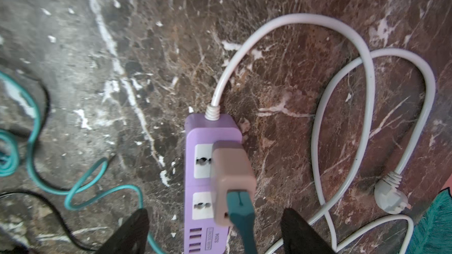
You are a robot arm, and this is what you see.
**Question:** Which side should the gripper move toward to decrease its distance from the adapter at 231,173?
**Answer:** right

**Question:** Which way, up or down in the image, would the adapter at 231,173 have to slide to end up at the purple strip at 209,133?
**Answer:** up

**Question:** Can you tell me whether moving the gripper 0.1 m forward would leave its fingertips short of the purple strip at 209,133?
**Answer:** no

